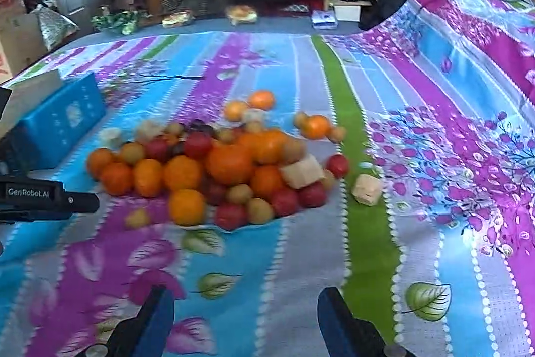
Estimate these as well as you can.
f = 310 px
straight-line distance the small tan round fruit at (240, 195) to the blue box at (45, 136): 0.282 m.
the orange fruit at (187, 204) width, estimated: 0.037 m.
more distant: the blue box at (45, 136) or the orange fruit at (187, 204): The blue box.
